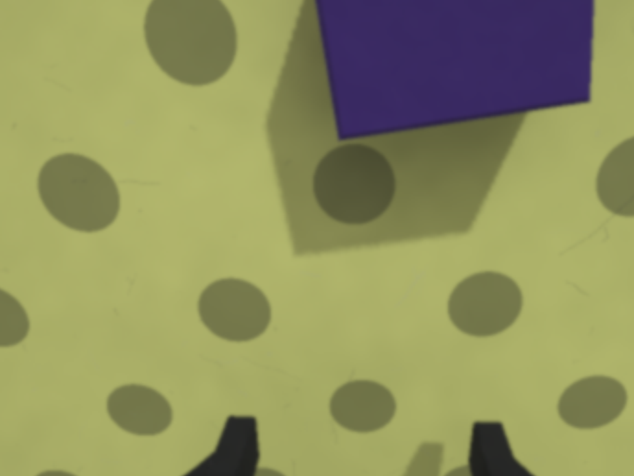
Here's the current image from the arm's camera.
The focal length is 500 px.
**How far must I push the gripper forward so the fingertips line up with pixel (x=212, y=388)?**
2.3cm

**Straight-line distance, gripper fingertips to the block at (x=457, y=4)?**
11.4cm

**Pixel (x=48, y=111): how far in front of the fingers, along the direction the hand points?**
2.1cm

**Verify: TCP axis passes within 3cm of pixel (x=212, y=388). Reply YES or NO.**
NO

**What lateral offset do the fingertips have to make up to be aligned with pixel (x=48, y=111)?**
8.4cm to the left

